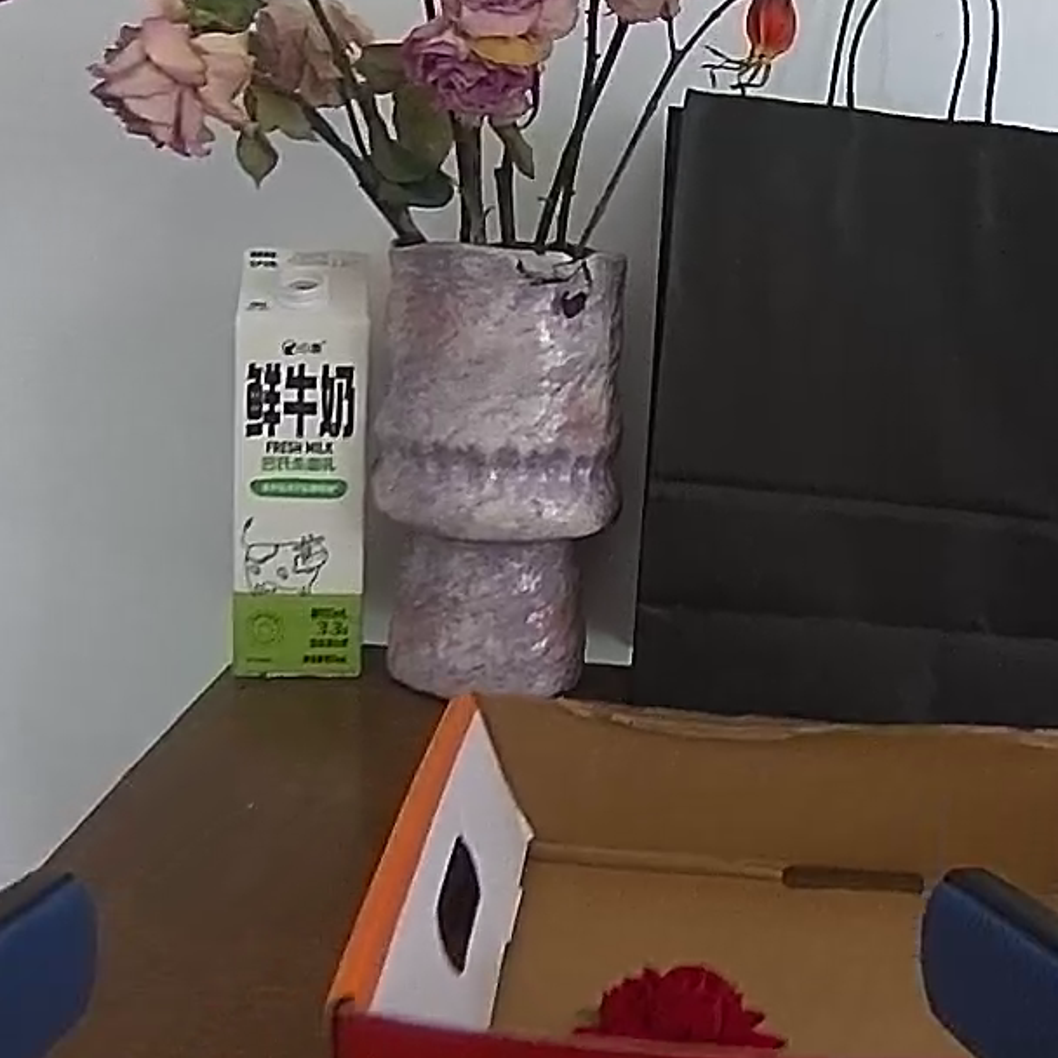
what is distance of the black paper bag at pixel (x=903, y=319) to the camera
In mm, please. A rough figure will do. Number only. 629
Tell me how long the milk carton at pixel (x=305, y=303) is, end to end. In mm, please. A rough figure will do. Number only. 231
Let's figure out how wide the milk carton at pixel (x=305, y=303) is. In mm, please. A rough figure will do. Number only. 69
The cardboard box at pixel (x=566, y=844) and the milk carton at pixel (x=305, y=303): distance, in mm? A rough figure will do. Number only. 324
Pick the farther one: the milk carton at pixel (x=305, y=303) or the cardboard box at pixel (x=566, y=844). milk carton
